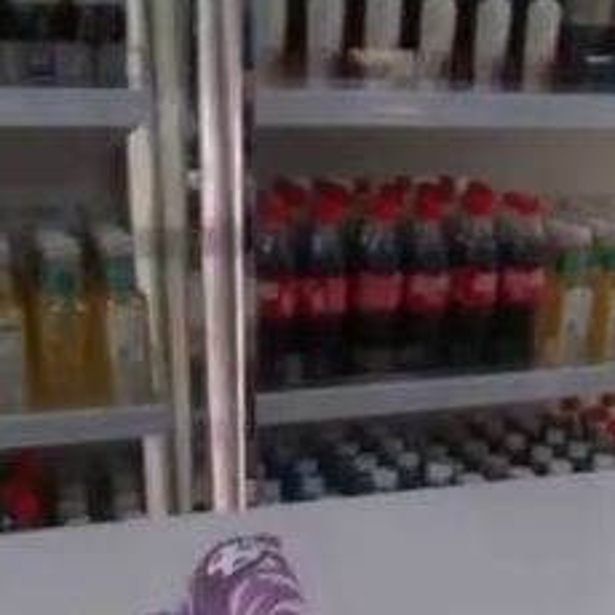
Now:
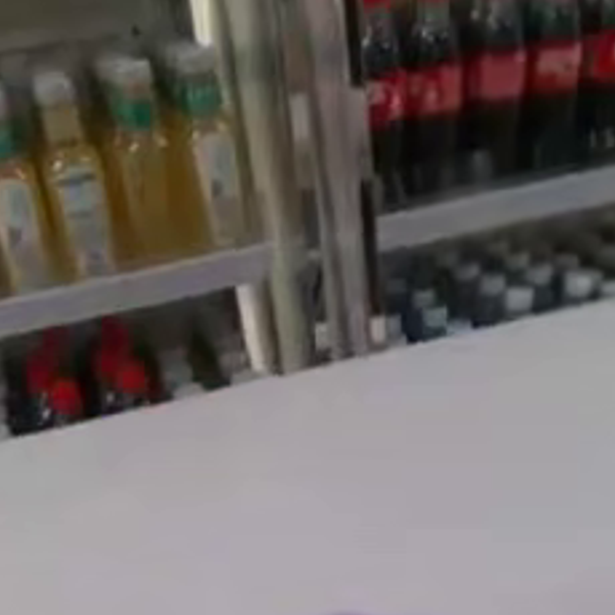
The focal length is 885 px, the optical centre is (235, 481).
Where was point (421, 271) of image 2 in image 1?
[308, 444]
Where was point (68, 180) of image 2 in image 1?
out of view
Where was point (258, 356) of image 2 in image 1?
[155, 500]
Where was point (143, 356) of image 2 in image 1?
[45, 487]
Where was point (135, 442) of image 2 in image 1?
out of view
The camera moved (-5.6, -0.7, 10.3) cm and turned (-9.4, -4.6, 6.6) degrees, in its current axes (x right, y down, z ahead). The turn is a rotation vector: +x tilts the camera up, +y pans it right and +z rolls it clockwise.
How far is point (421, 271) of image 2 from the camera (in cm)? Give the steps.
In image 1: (308, 444)
Lens distortion: small
Corrected for the turn = (308, 444) rotated by (9.4, 4.6, -6.6) degrees = (369, 283)
Disparity in x = 369 - 421 = -52 px
Pixels from centre = 369 - 235 = 134 px
Depth = (focal length × move right - pixels from centre × move ahead) / disparity = (885 × (-5.6) - 134 × 10.3) / (-52) = (-4956 - 1380.2) / (-52) = -6336.2 / (-52) = 121.8 cm
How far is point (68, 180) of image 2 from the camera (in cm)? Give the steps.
In image 1: out of view, so can't triangulate
Estimated depth ≈ 89.2 cm
